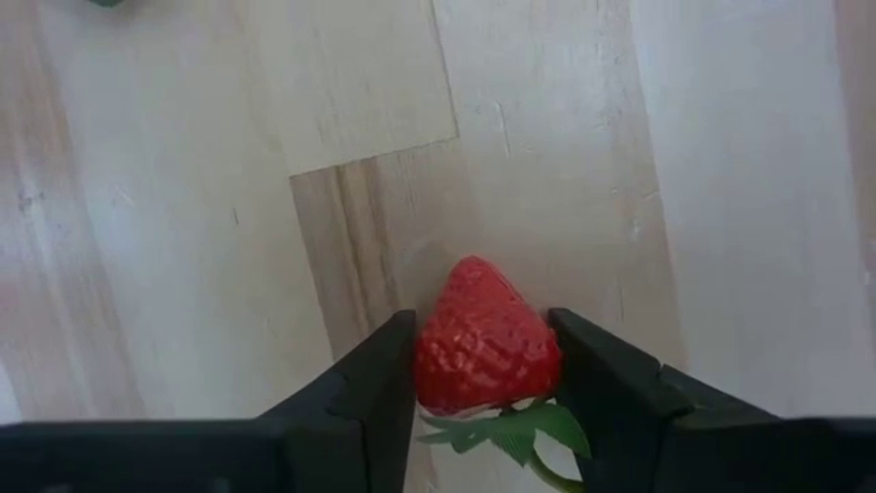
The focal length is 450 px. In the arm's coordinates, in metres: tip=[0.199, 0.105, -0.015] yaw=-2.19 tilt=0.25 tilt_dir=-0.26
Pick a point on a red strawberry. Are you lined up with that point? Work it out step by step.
Red strawberry: pixel (487, 349)
Where the gripper would land: (483, 324)
Error right in the image ≈ 0.001 m
Error up in the image ≈ 0.001 m
Image right, in the arm's axes = (cos(yaw), sin(yaw)) = (cos(-2.19), sin(-2.19)) = (-0.580, -0.814)
Image up, in the arm's axes = (-sin(yaw), cos(yaw)) = (0.814, -0.580)
Move = error right × image right + error up × image up = 0.001 × (-0.580, -0.814) + 0.001 × (0.814, -0.580) = (0.000, -0.001) m
New position = tip + move = (0.199, 0.105) + (0.000, -0.001) = (0.199, 0.104) m
Distance to move = √(0.000² + (-0.001)²) = 0.001 m
Lined up (within 0.02 m)? 0.001 < 0.02, so yes
